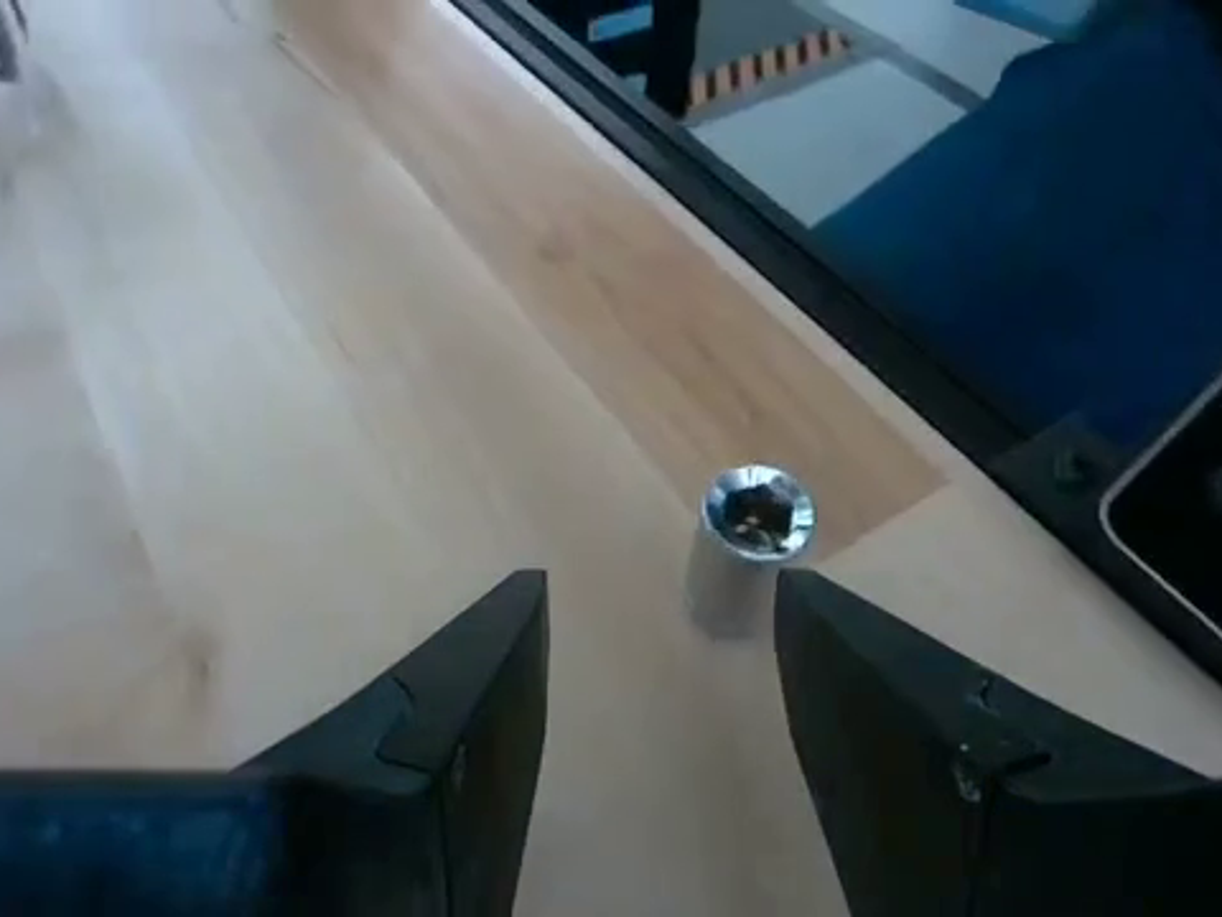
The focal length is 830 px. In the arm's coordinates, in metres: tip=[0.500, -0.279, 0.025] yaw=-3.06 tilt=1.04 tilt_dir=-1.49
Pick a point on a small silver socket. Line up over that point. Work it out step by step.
Small silver socket: pixel (754, 520)
Going straight down, the gripper lands at: (664, 696)
Gap right in the image: about 0.012 m
Gap up in the image: about 0.016 m
Image right, in the arm's axes = (cos(yaw), sin(yaw)) = (cos(-3.06), sin(-3.06)) = (-0.997, -0.082)
Image up, in the arm's axes = (-sin(yaw), cos(yaw)) = (0.082, -0.997)
Move = gap right * image right + gap up * image up = 0.012 * (-0.997, -0.082) + 0.016 * (0.082, -0.997) = (-0.011, -0.017) m
Goal = tip + move = (0.500, -0.279) + (-0.011, -0.017) = (0.489, -0.296) m
Length of the move = sqrt((-0.011)^2 + (-0.017)^2) = 0.02025 m
Already lined up (within 0.02 m)? 0.02025 >= 0.02, so no
